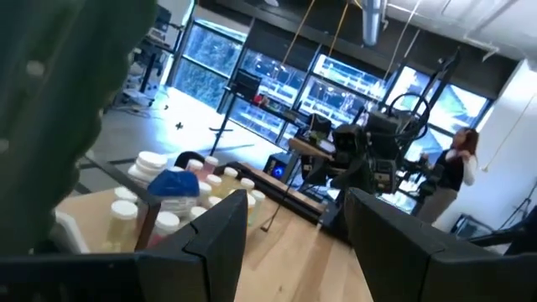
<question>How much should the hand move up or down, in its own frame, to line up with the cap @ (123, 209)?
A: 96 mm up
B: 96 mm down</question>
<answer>B</answer>
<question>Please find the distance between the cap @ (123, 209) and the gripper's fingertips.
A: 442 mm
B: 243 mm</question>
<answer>B</answer>
